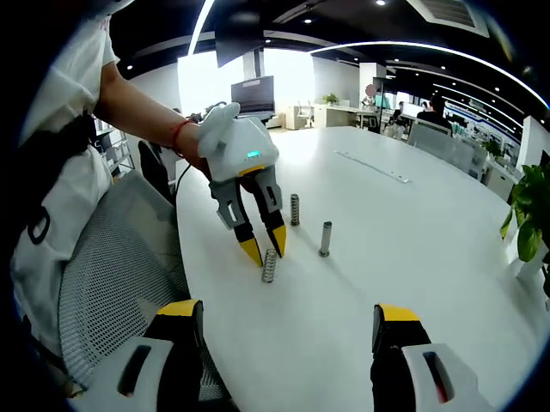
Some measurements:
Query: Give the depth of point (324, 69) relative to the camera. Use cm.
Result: approx. 376.0 centimetres
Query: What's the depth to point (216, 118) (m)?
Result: approx. 0.134 metres
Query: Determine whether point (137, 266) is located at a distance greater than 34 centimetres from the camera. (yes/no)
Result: no
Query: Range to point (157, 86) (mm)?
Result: approx. 2343 millimetres
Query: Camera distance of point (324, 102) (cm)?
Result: approx. 381.4 centimetres
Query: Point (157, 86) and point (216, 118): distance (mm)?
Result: approx. 4340 millimetres
